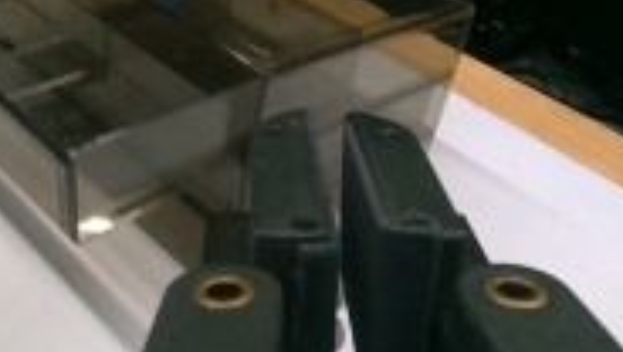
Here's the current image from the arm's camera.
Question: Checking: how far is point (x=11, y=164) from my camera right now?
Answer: It's roughly 21.8 cm from the lens.

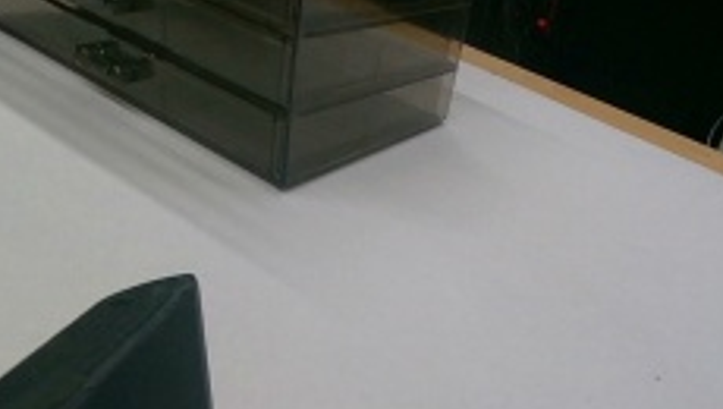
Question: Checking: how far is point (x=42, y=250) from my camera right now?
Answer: It's roughly 25.5 cm from the lens.

